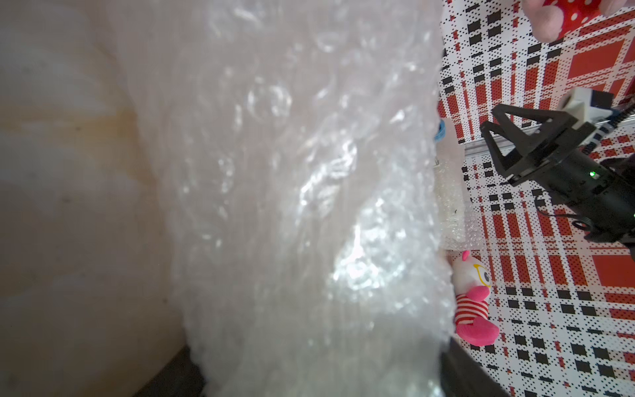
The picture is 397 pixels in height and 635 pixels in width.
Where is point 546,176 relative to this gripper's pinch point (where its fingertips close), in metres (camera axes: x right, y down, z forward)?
(0.304, -0.076, 0.204)

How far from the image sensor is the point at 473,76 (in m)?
0.564

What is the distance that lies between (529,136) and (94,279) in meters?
0.422

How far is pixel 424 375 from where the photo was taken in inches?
2.52

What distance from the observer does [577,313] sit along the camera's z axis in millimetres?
515

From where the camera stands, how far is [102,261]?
0.222 ft

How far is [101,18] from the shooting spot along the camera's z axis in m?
0.069

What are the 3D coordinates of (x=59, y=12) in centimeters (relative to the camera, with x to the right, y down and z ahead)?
(-7.5, -4.9, 6.4)

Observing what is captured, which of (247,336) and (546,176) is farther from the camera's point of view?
(546,176)

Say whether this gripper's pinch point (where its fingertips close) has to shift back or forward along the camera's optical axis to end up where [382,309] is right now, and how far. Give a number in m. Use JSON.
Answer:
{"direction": "back", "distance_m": 0.031}

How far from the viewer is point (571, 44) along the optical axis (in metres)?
0.469

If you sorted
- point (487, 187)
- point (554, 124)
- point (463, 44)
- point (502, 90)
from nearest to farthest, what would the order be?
1. point (554, 124)
2. point (463, 44)
3. point (502, 90)
4. point (487, 187)

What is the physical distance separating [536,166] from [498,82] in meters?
0.395

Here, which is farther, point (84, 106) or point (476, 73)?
point (476, 73)

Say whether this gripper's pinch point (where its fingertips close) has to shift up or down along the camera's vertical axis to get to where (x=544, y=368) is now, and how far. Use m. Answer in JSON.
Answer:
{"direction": "down", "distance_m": 0.324}

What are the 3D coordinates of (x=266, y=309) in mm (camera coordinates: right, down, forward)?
(-15, 30, 64)

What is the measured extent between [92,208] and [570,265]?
855 mm

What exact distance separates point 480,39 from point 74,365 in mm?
704

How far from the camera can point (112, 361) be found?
0.067 meters

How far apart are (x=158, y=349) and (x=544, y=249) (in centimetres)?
83.1

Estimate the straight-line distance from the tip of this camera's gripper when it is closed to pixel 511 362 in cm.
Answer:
74.0

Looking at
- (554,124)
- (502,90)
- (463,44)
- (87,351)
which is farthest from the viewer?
(502,90)

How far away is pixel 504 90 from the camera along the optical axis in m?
0.582

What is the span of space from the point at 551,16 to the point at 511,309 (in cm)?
61.2

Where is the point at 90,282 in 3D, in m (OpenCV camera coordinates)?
(-0.068, 0.024, 0.065)

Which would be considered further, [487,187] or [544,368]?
[487,187]

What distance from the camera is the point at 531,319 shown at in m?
0.558
